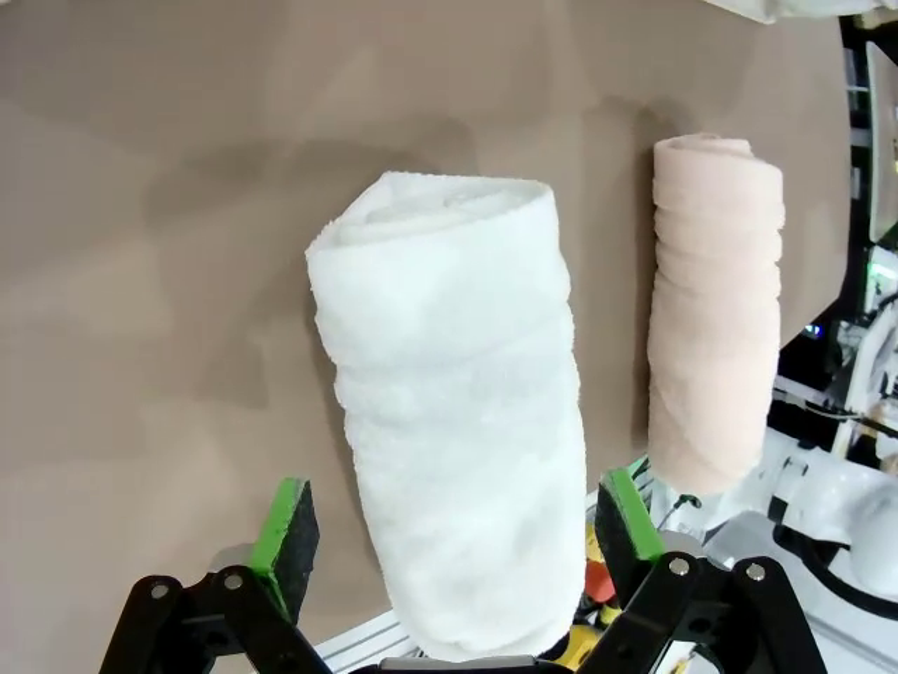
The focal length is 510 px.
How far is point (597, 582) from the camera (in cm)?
47.8
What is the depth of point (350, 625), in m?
0.239
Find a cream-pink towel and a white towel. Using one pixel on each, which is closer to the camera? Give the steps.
Cream-pink towel: pixel (716, 309), depth ~ 24.5 cm
White towel: pixel (456, 464), depth ~ 16.0 cm
Depths: 16.0 < 24.5
Closer to the camera: white towel
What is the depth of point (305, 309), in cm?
18.6
